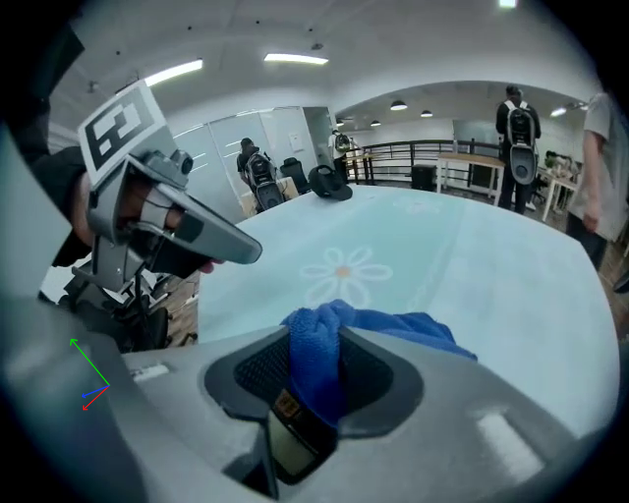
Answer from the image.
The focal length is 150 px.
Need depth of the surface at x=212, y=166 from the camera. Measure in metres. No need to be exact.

roughly 2.4 m

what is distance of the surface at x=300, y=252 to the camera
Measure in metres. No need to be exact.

roughly 0.3 m

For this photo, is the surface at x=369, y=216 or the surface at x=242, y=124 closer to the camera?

the surface at x=369, y=216

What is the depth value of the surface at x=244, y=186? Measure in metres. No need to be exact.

roughly 2.9 m

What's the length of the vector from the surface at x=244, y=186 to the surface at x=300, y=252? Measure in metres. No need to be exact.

roughly 3.3 m

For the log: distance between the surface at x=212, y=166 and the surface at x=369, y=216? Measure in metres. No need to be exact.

roughly 3.4 m

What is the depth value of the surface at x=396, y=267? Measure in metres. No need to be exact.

roughly 0.2 m

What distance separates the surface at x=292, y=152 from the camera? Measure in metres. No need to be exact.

roughly 3.2 m

